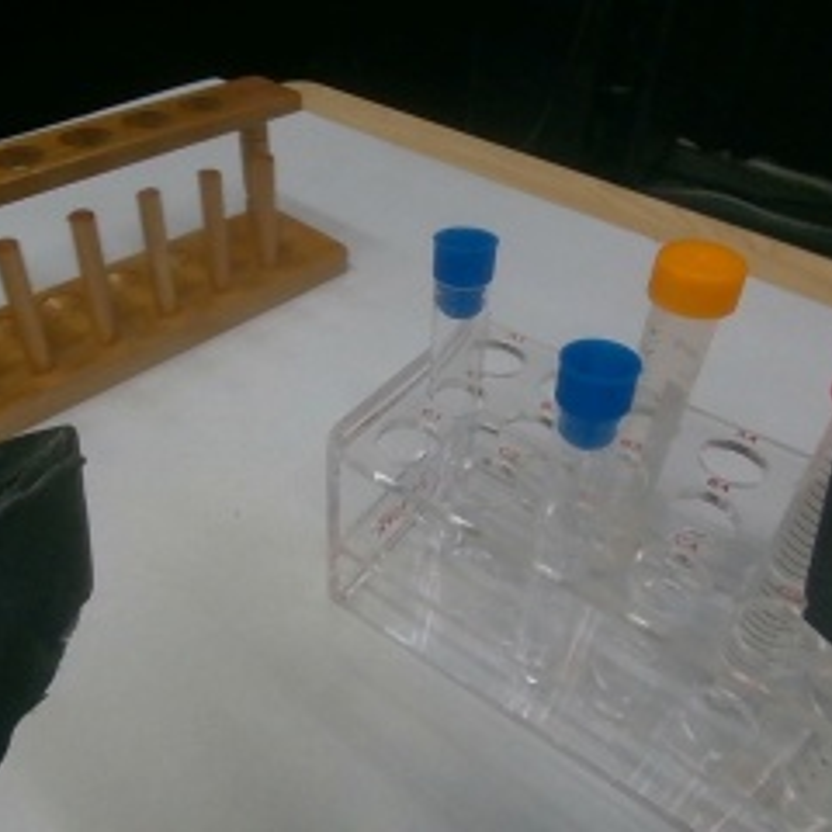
how long is the blue cap at (598, 362)
Roughly is fine.
It's 2 cm long.
